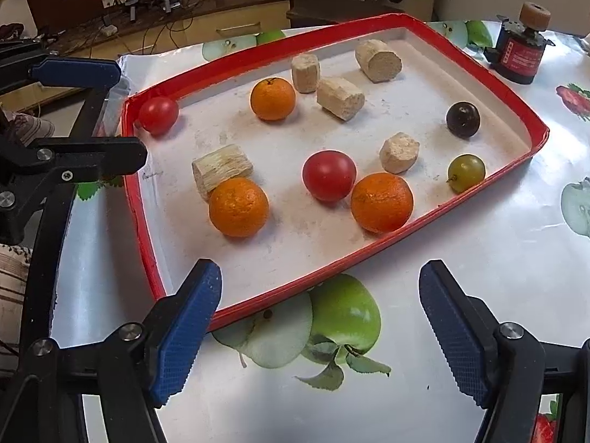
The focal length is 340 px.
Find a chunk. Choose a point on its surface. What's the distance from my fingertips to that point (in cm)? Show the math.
Where the fingertips would meet: at (320, 268), depth ≈ 12.9 cm
Chunk: at (338, 95), depth ≈ 24.4 cm
Forward = object depth - fingertip depth = 24.4 - 12.9 = 11.5 cm
Right of the fingertips ≈ 1.4 cm
Down from the fingertips ≈ -9.7 cm
Distance = √(forward² + right² + down²) = √(11.5² + 1.4² + (-9.7)²) = 15.1 cm
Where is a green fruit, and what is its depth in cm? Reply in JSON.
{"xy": [467, 168], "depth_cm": 20.8}
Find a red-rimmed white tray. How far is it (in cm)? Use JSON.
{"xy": [308, 242], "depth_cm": 19.8}
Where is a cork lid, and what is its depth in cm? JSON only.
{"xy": [533, 16], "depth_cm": 26.8}
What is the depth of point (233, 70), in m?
0.285
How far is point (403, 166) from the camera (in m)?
0.223
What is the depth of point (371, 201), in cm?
18.3
